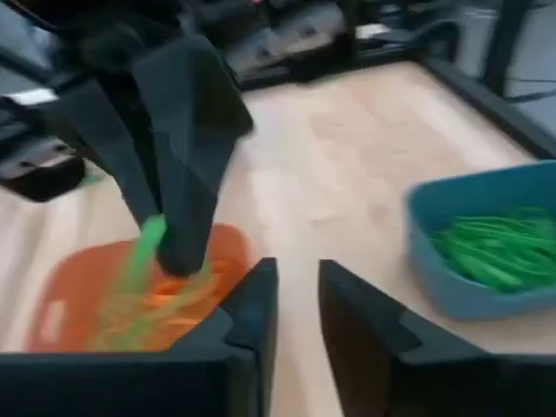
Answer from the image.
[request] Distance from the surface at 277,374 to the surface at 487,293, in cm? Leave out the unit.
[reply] 15.0
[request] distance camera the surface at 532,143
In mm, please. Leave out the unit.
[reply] 405
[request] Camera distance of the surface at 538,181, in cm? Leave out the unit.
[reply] 32.0
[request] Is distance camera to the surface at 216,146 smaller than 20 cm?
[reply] yes
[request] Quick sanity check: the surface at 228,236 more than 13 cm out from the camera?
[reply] yes
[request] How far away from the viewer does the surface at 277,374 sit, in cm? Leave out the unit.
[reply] 26.6
